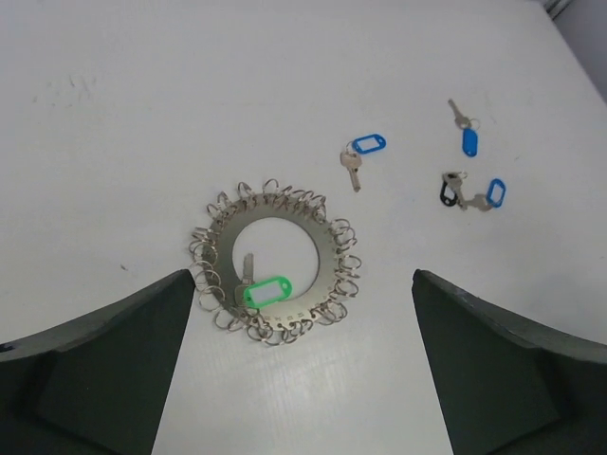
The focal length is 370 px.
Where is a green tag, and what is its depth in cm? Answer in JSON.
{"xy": [275, 289], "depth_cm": 34.9}
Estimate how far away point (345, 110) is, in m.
0.464
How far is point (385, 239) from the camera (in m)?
0.408
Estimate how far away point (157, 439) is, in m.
0.279
